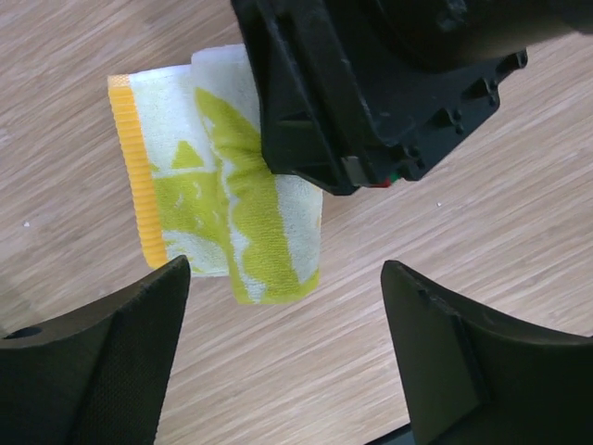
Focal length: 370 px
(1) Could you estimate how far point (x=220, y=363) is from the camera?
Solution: ~25.6 cm
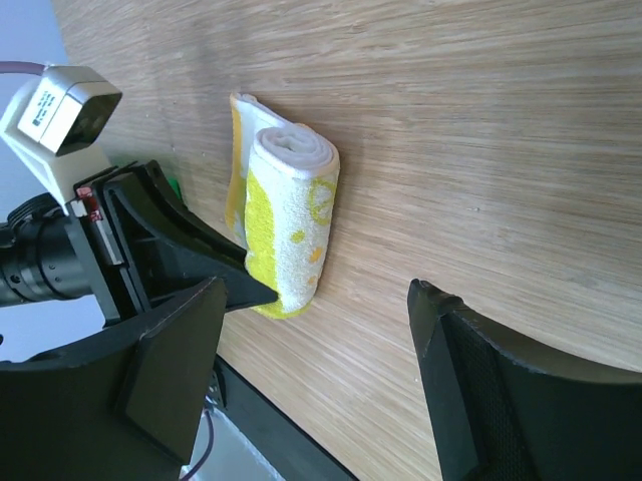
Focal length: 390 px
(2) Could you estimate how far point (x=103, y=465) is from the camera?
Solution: ~7.3 cm
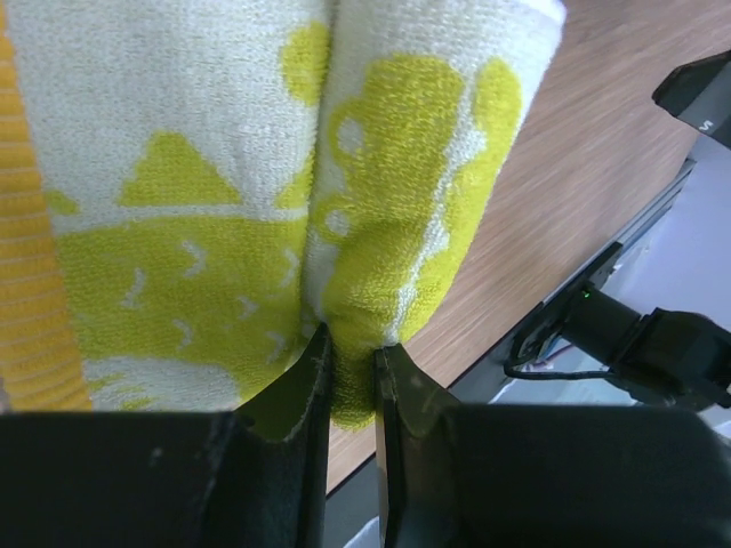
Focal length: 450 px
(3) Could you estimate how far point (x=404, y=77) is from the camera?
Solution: ~9.1 cm
